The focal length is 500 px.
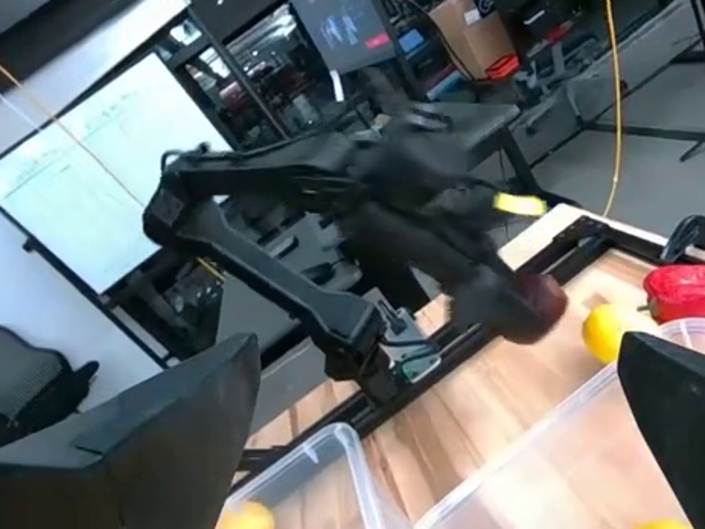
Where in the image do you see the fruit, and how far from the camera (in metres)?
[550,301], 0.461 metres

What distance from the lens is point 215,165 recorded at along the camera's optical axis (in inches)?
20.68

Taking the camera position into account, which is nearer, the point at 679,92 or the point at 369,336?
the point at 369,336

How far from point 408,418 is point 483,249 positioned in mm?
287

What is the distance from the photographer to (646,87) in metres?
2.985

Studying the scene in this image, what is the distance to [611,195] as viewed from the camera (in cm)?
228.6

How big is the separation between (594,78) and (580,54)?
0.237 meters

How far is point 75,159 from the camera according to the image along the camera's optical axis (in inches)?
115.14

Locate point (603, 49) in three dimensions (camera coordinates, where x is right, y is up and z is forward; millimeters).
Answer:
(1670, 1430, 3136)

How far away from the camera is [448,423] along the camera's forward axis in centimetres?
58.7

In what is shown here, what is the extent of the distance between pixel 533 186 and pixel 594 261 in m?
2.160

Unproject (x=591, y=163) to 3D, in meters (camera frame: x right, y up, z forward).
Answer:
(1.345, 0.566, 2.662)

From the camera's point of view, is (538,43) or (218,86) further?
(218,86)

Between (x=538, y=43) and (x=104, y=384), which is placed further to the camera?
(x=104, y=384)

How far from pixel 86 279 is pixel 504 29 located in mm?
2696

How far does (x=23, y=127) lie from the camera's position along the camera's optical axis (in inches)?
122.99

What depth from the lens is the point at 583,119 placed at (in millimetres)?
3085

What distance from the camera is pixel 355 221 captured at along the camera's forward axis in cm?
45.5
